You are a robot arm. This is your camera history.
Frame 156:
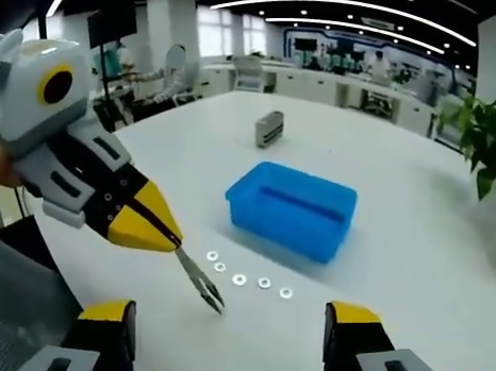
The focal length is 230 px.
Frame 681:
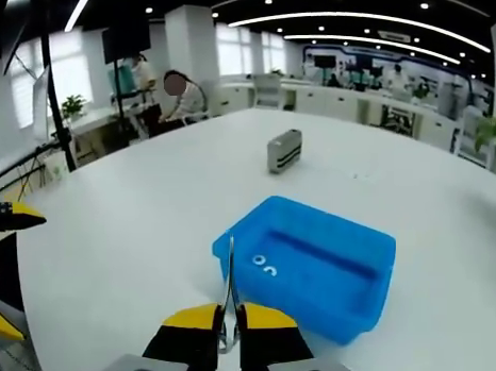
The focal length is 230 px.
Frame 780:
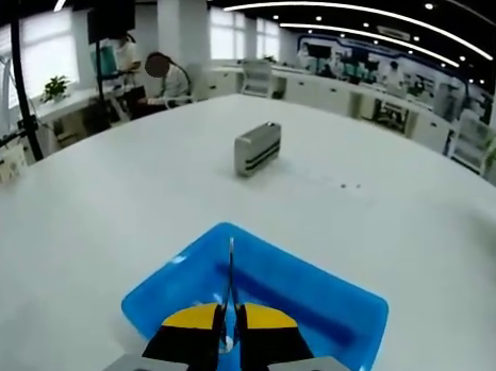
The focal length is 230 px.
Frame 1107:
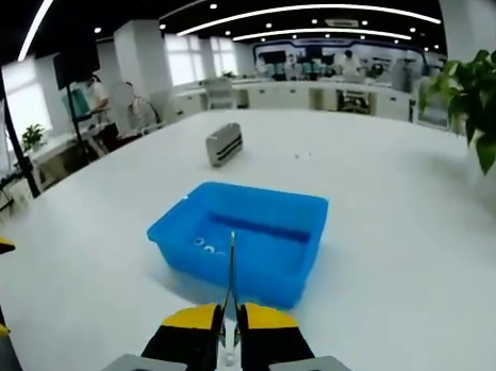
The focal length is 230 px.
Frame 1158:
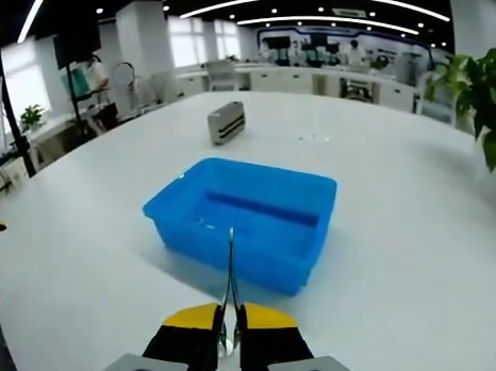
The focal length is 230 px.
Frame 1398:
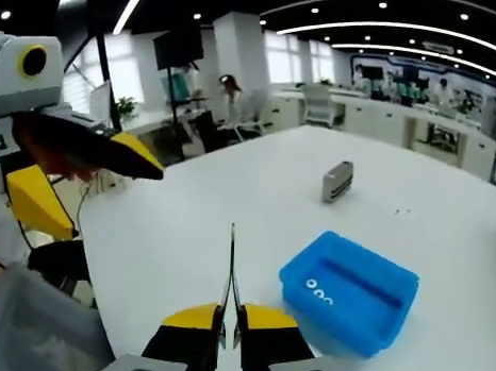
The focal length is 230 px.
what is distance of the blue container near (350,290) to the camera 28.0cm
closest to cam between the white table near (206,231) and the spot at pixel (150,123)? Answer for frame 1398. The white table near (206,231)
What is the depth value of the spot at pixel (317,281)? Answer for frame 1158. 18.7cm
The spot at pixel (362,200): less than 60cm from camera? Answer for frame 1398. Yes
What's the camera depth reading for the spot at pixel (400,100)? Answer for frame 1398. 407.5cm
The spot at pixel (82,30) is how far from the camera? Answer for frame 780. 253.3cm
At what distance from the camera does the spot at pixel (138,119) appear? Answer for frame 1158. 79.7cm
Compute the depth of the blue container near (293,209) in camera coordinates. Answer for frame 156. 36.1cm
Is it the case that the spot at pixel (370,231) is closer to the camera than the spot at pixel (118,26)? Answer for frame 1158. Yes
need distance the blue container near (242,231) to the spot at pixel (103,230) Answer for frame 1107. 23.5cm
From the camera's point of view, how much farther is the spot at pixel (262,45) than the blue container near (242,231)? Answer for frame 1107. 527.7cm
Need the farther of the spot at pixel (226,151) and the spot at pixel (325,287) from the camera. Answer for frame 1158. The spot at pixel (226,151)
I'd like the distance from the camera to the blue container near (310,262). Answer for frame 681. 25.3cm
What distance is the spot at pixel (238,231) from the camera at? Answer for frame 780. 19.9cm
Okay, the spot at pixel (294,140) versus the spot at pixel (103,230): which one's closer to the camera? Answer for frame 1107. The spot at pixel (103,230)
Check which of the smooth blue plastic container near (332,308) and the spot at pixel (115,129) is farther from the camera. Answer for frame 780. The spot at pixel (115,129)
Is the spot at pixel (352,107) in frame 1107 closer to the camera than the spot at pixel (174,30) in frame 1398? No
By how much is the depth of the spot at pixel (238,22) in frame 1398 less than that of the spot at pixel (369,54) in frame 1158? 97.2cm
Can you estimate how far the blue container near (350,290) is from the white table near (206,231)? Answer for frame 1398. 28.8cm
